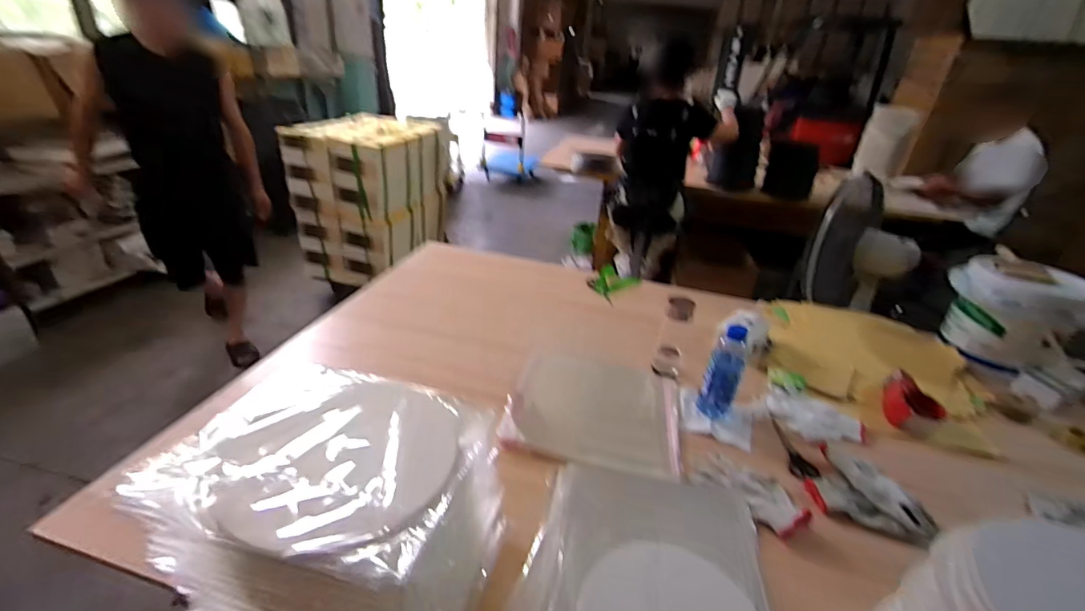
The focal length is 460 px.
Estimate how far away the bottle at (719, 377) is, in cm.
94.0
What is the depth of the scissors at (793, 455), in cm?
91.5
